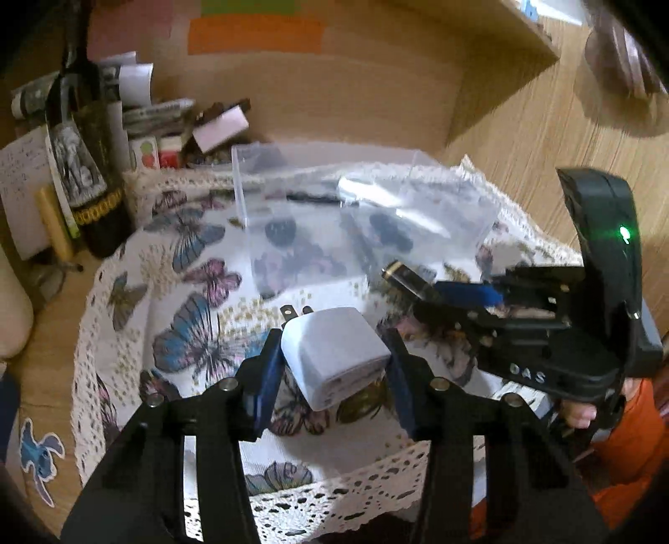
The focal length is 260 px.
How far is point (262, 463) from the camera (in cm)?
10.7
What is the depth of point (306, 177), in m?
0.348
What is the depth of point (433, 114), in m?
0.439
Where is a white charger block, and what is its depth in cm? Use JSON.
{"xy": [333, 352], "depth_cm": 9.3}
